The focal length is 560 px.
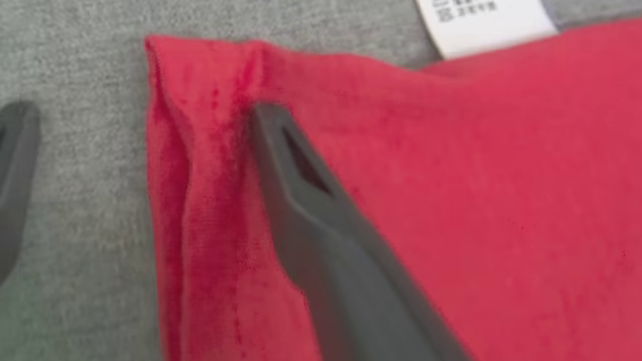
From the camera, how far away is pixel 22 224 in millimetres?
78

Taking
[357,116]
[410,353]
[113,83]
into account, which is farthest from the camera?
[357,116]

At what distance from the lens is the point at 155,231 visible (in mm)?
94

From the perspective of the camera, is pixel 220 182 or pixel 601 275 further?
pixel 601 275

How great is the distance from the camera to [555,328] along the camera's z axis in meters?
0.123

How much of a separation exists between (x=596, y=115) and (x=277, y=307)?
74 mm

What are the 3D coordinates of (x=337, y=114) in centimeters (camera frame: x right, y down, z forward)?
(0.3, -1.2, 10.9)

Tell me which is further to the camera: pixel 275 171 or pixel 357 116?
pixel 357 116

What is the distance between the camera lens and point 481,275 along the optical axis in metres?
0.118

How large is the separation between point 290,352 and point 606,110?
0.078 m

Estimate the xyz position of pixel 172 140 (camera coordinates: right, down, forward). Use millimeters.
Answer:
(-25, -6, 95)

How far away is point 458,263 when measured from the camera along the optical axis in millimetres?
117

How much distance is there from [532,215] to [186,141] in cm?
6.8

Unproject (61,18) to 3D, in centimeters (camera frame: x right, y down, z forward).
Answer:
(-4.3, -2.7, 8.5)

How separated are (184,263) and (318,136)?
3.4 centimetres

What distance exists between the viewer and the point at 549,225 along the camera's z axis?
0.403ft

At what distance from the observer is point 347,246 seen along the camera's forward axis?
3.11 inches

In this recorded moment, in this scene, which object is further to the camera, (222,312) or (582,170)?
(582,170)

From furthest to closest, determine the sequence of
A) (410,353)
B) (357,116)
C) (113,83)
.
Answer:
(357,116)
(113,83)
(410,353)

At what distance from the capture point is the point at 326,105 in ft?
0.351

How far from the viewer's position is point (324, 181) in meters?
0.089

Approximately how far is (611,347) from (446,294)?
3.5 cm

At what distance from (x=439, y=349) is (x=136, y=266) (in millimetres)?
49
